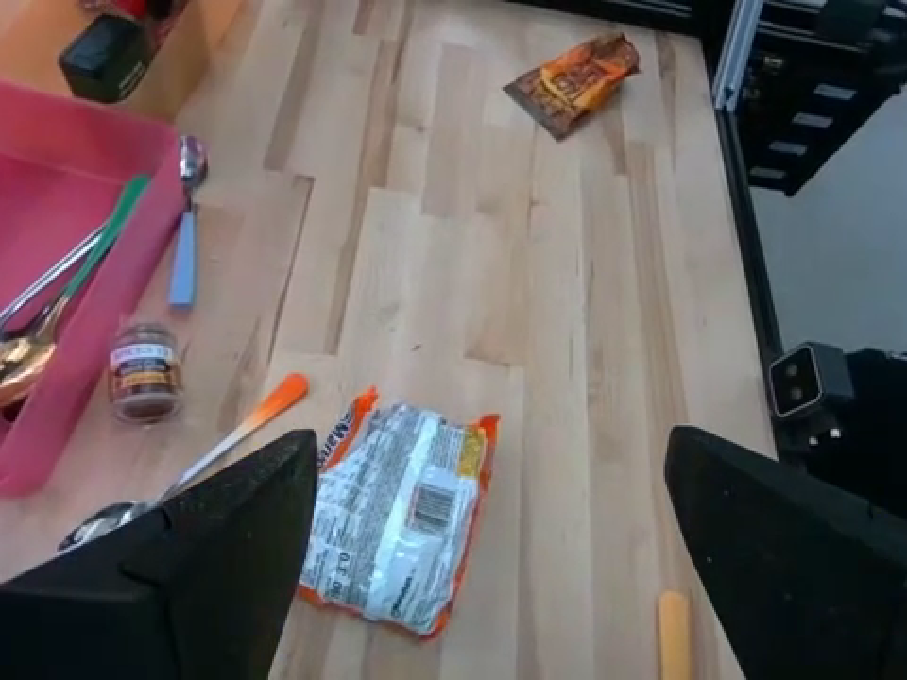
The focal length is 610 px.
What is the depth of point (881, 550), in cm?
6.3
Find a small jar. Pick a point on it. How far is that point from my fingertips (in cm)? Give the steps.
Where the fingertips would meet: pixel (496, 452), depth ≈ 11.0 cm
Small jar: pixel (146, 371), depth ≈ 35.6 cm
Forward = object depth - fingertip depth = 35.6 - 11.0 = 24.6 cm
Right of the fingertips ≈ -18.1 cm
Down from the fingertips ≈ -0.4 cm
Total distance = √(forward² + right² + down²) = √(24.6² + (-18.1)² + (-0.4)²) = 30.5 cm
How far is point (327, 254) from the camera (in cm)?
45.9
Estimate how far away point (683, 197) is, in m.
0.540
